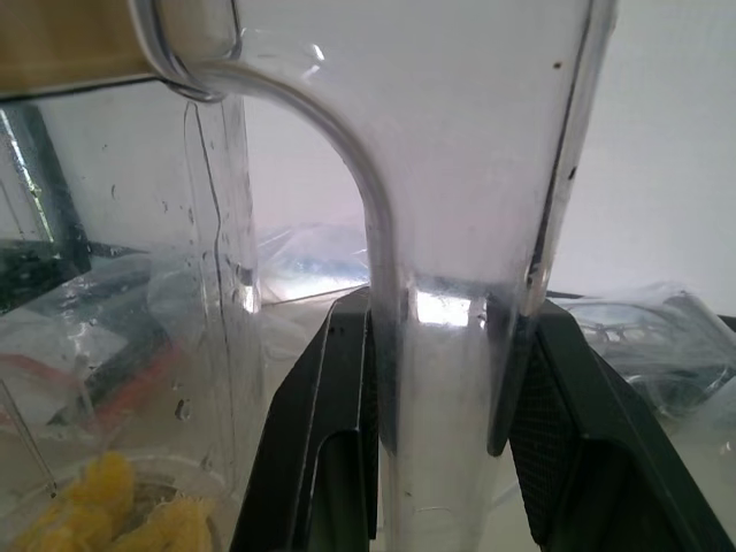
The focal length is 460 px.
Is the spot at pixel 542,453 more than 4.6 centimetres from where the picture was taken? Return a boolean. true
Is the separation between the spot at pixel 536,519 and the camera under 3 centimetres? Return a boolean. false
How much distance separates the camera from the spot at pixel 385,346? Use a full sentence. The estimated depth of the spot at pixel 385,346 from the camera is 7.4 centimetres.
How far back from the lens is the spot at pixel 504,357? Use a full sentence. The estimated depth of the spot at pixel 504,357 from the camera is 6.9 centimetres.
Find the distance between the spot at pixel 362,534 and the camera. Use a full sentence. Measured from the camera, the spot at pixel 362,534 is 6.5 centimetres away.
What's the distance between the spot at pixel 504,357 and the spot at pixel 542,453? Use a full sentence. The segment joining the spot at pixel 504,357 and the spot at pixel 542,453 has a length of 1.5 centimetres.
